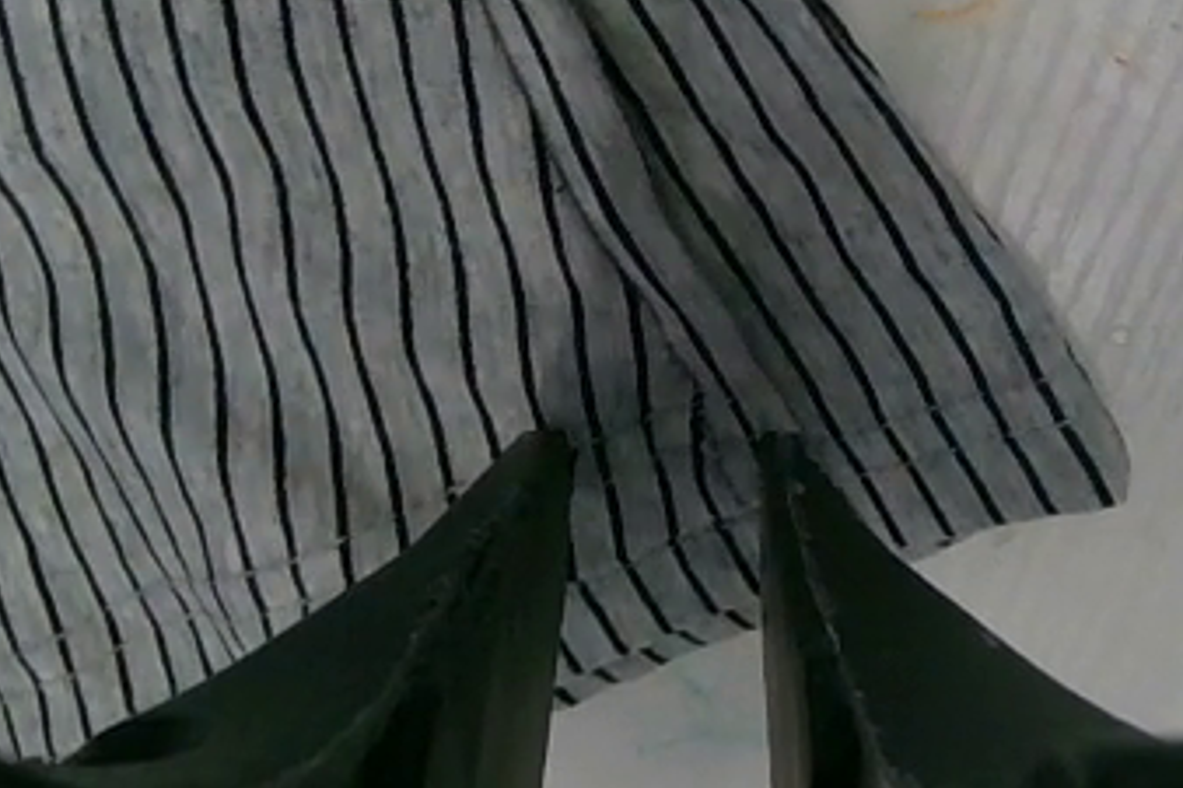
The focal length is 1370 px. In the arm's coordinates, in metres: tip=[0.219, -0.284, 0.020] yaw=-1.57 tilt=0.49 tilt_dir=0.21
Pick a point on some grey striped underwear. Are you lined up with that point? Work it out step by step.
Grey striped underwear: pixel (127, 1)
Spot straight below the gripper: (681, 398)
Gap right in the image ≈ -0.058 m
Gap up in the image ≈ 0.045 m
Image right, in the arm's axes = (cos(yaw), sin(yaw)) = (cos(-1.57), sin(-1.57)) = (0.001, -1.000)
Image up, in the arm's axes = (-sin(yaw), cos(yaw)) = (1.000, 0.001)
Move = gap right · image right + gap up · image up = -0.058 · (0.001, -1.000) + 0.045 · (1.000, 0.001) = (0.045, 0.058) m
New position = tip + move = (0.219, -0.284) + (0.045, 0.058) = (0.264, -0.226) m
Length of the move = √(0.045² + 0.058²) = 0.073 m
Lined up (within 0.02 m)? 0.073 ≥ 0.02, so no
